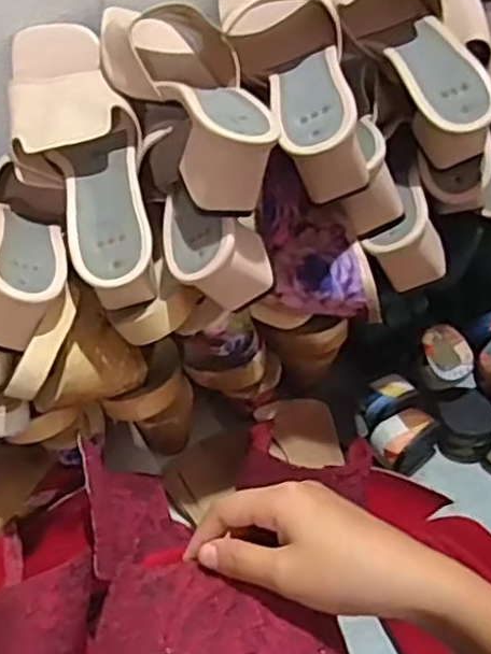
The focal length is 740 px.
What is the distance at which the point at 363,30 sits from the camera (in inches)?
25.70

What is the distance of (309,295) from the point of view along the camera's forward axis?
1.923 feet

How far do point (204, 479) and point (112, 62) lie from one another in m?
0.37

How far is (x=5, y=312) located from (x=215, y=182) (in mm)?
170

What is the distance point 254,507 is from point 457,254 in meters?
0.41

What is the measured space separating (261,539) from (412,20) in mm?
466

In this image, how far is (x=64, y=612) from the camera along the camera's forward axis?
0.52m

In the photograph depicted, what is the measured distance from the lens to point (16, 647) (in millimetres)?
504

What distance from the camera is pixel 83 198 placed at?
542mm

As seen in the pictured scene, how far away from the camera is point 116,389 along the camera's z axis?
58.5 centimetres

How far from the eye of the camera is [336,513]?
0.37 meters

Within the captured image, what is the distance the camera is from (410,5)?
63.7 cm

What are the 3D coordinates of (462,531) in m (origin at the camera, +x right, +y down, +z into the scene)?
(0.168, 0.160, 0.596)

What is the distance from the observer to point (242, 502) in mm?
386

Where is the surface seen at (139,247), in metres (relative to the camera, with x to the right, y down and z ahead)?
(-0.075, -0.056, 0.517)

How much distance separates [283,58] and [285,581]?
415 millimetres

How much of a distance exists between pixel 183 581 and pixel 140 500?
22.4 centimetres

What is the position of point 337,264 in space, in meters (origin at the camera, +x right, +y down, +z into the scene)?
(0.069, -0.048, 0.580)
